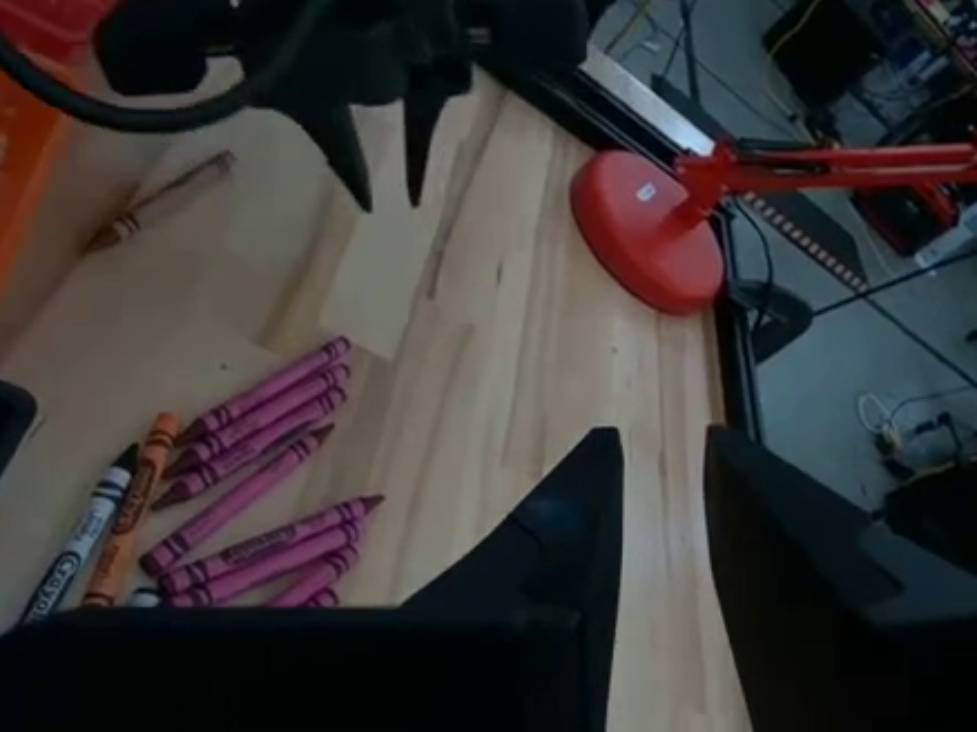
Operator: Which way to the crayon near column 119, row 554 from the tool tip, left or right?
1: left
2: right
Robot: 1
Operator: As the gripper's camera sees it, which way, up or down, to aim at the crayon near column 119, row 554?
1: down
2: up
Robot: 1
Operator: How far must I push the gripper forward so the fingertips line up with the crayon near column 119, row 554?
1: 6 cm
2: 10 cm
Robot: 2
